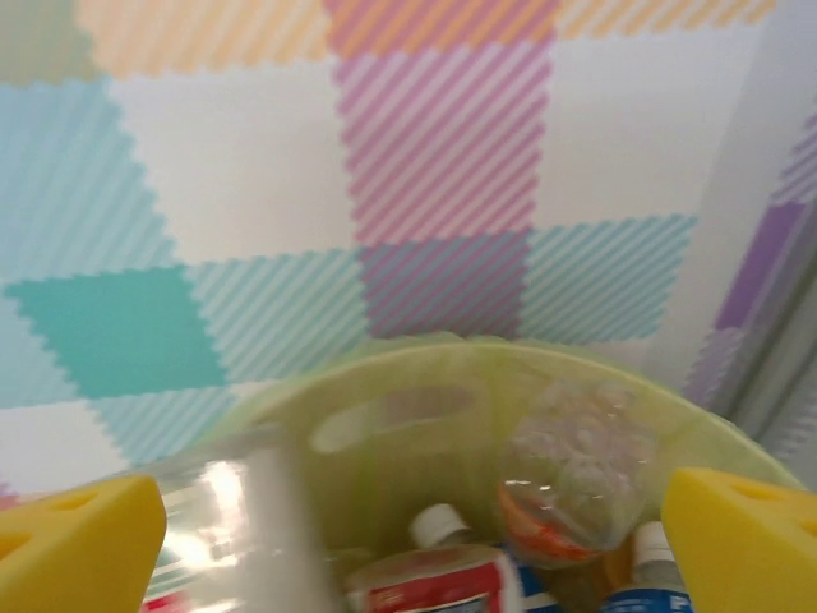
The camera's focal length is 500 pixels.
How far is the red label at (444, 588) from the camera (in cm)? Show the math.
Actual size ≈ 4.6 cm
Edge pixels: (381, 588), (502, 588)
Size in the image = 502 - 381 = 121 px
Distance = focal length × actual size / size in the image = 500 × 4.6 / 121 = 19.0 cm
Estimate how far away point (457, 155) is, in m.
0.23
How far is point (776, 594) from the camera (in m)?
0.07
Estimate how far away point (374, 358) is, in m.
0.24
